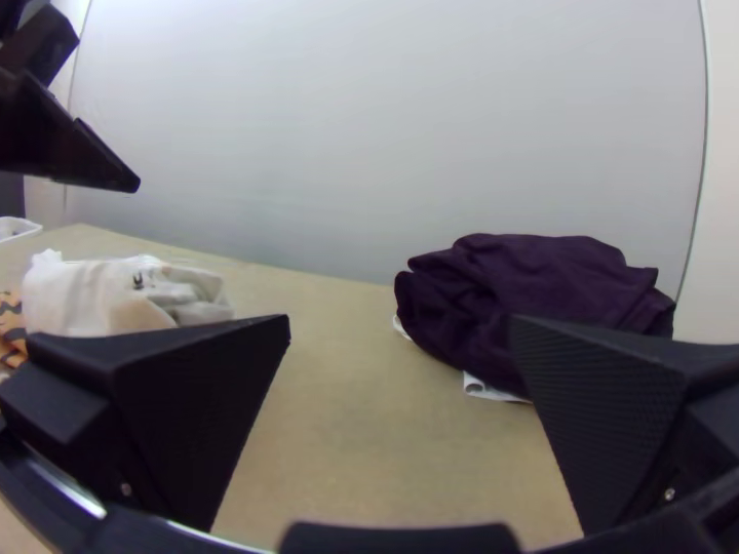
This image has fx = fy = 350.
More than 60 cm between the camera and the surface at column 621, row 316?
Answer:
No
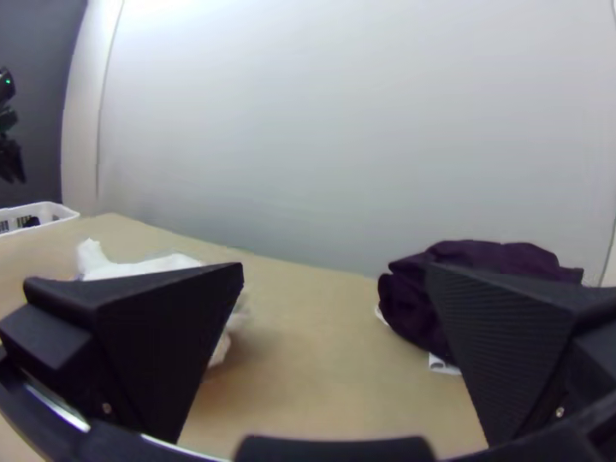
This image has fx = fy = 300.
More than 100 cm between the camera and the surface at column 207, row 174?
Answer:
No
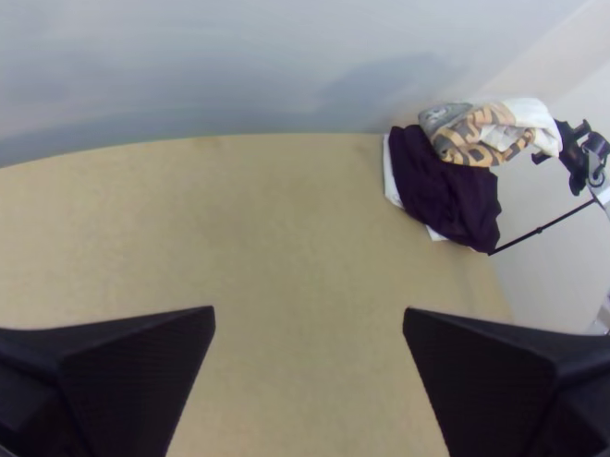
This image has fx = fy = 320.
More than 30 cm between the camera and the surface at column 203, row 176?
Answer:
Yes
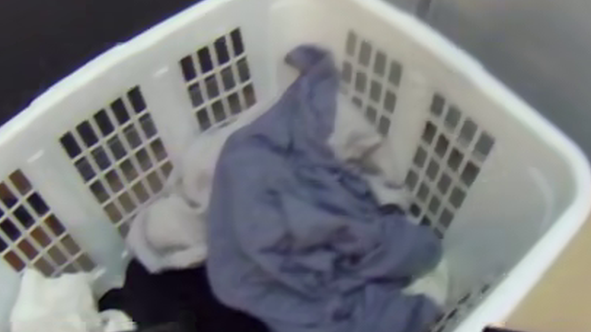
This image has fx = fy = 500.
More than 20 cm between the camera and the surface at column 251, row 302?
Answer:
Yes
